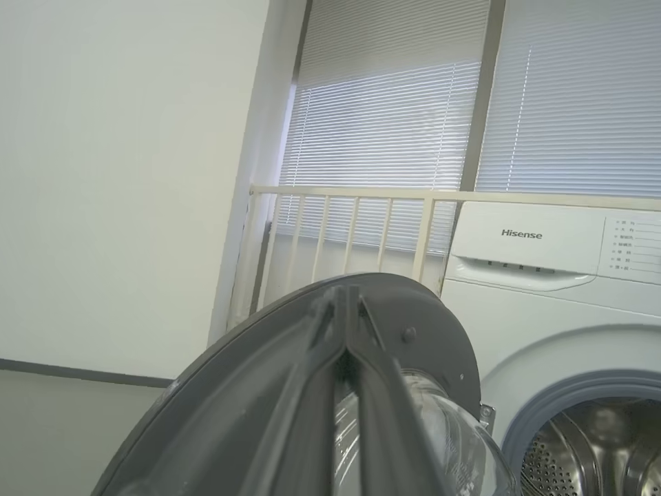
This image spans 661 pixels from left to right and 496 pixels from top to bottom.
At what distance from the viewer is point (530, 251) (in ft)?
1.510

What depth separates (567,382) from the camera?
1.408 feet

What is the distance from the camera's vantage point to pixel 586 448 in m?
0.444

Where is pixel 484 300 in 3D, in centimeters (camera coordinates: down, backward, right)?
(7.7, -48.6, 22.7)

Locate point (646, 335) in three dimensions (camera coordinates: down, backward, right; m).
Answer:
(0.107, -0.380, 0.382)

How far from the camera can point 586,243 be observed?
424 mm

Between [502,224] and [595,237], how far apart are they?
0.385ft

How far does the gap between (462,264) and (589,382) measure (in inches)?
8.68

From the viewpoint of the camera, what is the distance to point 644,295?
38.1cm

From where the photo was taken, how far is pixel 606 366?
403 millimetres

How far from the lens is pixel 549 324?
1.431ft

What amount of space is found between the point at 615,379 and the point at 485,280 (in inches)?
7.63

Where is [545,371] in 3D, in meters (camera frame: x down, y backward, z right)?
(0.170, -0.445, 0.294)

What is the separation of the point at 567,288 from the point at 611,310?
54 mm

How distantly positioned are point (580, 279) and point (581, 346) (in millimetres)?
88

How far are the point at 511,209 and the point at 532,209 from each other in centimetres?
2.8

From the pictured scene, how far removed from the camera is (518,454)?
45.3 centimetres

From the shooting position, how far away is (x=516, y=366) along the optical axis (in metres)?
0.465
